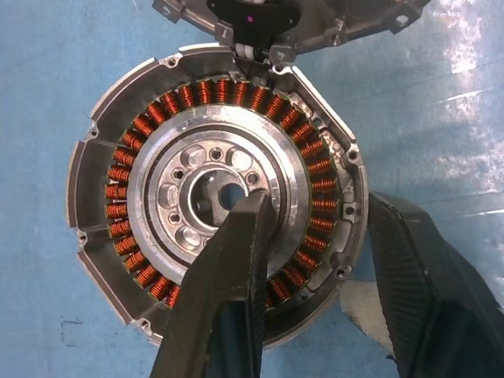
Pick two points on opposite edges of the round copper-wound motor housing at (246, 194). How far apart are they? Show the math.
Actual span ≈ 9.8 cm
Endpoints: (67, 190), (366, 197)
Span in the image = √((366 - 67)² + (197 - 190)²) = 299 px
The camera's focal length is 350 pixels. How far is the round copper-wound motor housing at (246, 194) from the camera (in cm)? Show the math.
Depth = focal length · actual span / span in the image = 350 · 9.8 / 299 = 11.5 cm
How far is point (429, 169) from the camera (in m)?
0.11
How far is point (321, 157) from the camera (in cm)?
10.9
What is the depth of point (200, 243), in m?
0.12
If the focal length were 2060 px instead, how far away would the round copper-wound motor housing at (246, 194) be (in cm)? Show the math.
Depth = focal length · actual span / span in the image = 2060 · 9.8 / 299 = 67.5 cm
